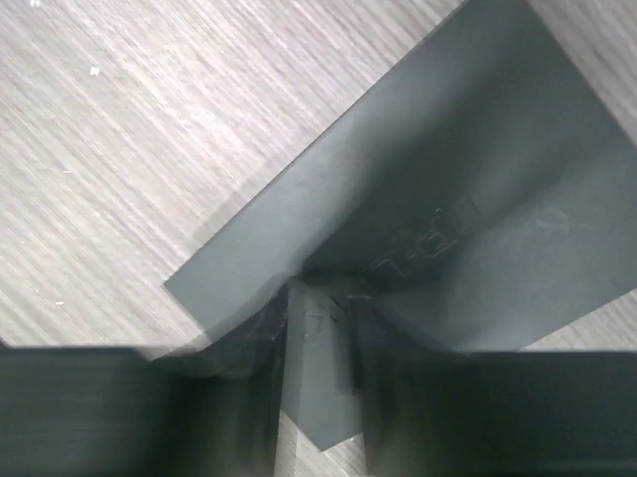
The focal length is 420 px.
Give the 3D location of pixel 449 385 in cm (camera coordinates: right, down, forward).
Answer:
(1.3, 1.5, 4.2)

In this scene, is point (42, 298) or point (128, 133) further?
point (42, 298)

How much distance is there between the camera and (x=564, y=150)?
0.119 metres

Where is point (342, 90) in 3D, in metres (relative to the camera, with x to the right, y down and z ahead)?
(0.009, -0.053, 0.151)

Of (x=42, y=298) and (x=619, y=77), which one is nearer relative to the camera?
(x=619, y=77)

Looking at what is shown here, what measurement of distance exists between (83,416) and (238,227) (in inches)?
4.84

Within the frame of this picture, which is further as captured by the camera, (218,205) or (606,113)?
(218,205)

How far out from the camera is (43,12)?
171 mm

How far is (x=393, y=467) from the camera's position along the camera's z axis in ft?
0.232

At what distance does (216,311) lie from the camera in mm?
170

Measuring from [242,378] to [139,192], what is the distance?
147 mm

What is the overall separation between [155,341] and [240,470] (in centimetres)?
16.2

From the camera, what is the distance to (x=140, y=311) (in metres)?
0.214

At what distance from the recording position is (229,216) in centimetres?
18.1

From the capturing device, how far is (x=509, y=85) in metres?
0.116

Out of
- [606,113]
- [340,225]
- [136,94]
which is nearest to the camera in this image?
[606,113]

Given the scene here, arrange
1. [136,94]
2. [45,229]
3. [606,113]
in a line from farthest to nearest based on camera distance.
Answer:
[45,229] → [136,94] → [606,113]

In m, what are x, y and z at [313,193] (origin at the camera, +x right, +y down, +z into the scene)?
(-0.002, -0.015, 0.142)

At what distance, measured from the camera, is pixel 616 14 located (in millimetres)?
122

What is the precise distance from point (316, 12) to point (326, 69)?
0.062ft

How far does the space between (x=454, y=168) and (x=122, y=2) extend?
5.49 inches

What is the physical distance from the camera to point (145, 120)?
17.6 centimetres
